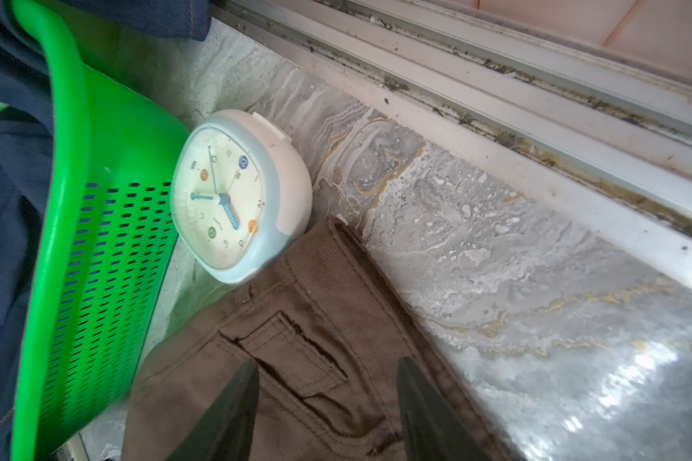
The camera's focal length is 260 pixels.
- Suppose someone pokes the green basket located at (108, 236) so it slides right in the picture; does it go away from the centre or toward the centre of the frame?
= toward the centre
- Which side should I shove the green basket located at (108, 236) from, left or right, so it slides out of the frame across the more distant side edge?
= left
